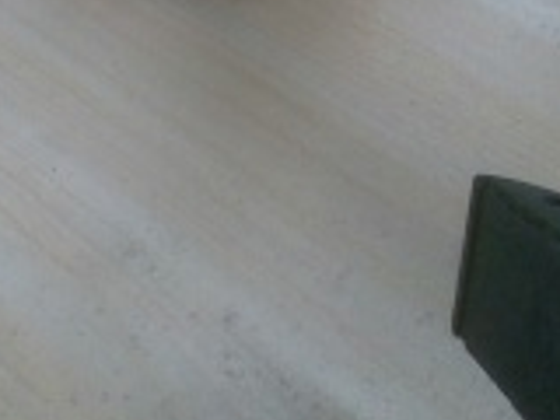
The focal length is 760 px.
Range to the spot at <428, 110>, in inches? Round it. 7 inches
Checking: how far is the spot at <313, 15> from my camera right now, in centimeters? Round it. 19 centimeters
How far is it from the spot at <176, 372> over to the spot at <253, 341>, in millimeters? 16 millimeters
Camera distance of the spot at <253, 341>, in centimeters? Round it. 15 centimeters
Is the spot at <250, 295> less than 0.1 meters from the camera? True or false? false
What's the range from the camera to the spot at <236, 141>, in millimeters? 170 millimeters
